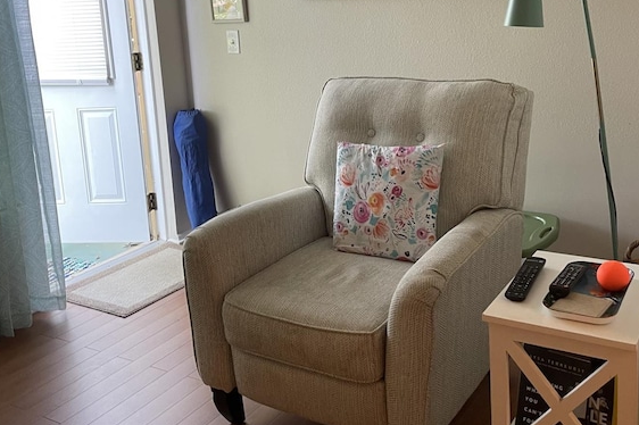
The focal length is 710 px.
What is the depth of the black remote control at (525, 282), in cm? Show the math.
Edge pixels: (537, 257), (511, 301)
Actual size parallel to the image plane ≈ 12.6 cm
Apparent size = √((537 - 511)² + (301 - 257)²) = 51 px
Depth = focal length · actual size / apparent size = 710 · 12.6 / 51 = 175.4 cm
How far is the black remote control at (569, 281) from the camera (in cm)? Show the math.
Edge pixels: (581, 262), (552, 298)
Actual size parallel to the image plane ≈ 10.9 cm
Apparent size = √((581 - 552)² + (298 - 262)²) = 46 px
Depth = focal length · actual size / apparent size = 710 · 10.9 / 46 = 168.2 cm
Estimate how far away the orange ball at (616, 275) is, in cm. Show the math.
Edge pixels: (596, 275), (632, 275)
Actual size parallel to the image plane ≈ 8.4 cm
Apparent size = 632 - 596 = 36 px
Depth = focal length · actual size / apparent size = 710 · 8.4 / 36 = 165.7 cm
